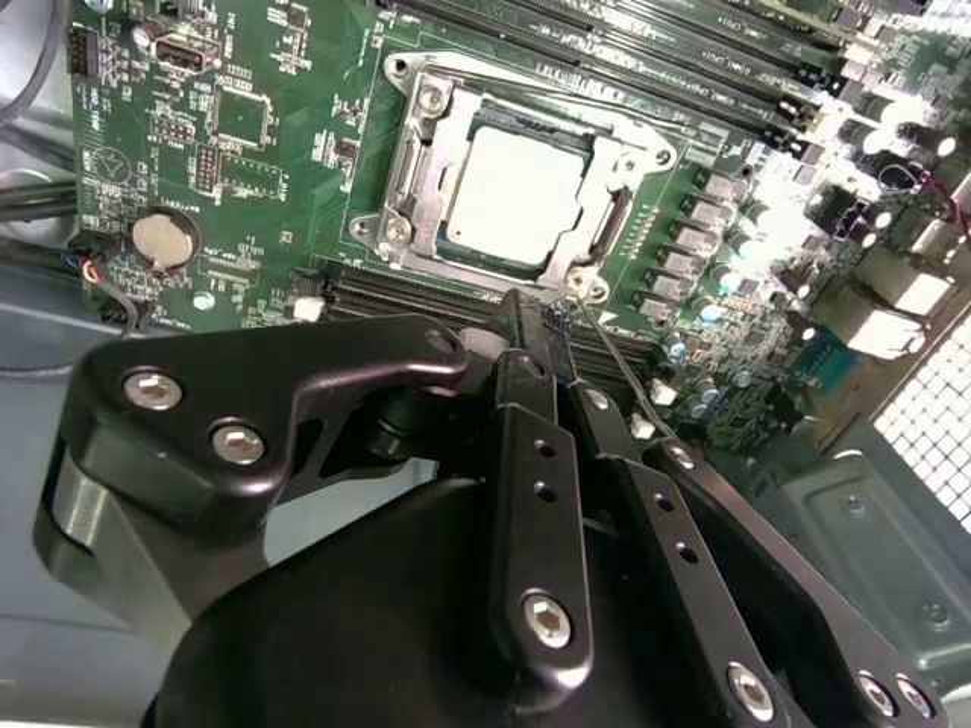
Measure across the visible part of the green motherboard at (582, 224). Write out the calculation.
Real span ~ 31.3 cm
Opposite edges: (82, 224), (958, 224)
Span in pixels = 958 - 82 = 876 px
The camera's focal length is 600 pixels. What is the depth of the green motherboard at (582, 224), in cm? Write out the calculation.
Distance from the camera = focal length * real span / span in pixels = 600 * 31.3 / 876 = 21.4 cm
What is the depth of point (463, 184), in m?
0.202
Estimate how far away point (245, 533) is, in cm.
7.0
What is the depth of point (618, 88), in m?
0.194
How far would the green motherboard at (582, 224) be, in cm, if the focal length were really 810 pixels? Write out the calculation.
Distance from the camera = focal length * real span / span in pixels = 810 * 31.3 / 876 = 28.9 cm
